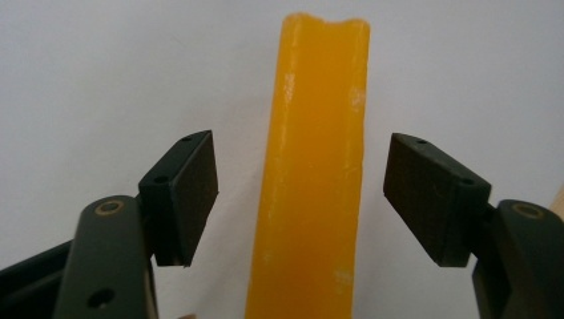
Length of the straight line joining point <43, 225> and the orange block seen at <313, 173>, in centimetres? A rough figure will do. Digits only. 14
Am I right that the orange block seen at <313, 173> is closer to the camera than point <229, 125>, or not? Yes
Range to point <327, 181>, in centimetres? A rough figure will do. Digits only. 8
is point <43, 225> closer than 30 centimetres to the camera Yes
